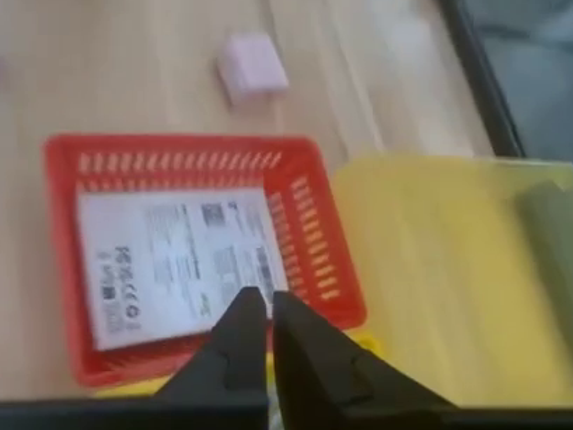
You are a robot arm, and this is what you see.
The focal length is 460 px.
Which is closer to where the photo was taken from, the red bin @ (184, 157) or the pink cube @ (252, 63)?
The red bin

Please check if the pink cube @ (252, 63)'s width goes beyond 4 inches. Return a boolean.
False

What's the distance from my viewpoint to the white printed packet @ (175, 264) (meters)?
About 0.256 meters

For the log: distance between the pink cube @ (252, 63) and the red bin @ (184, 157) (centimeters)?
About 11.0 centimeters

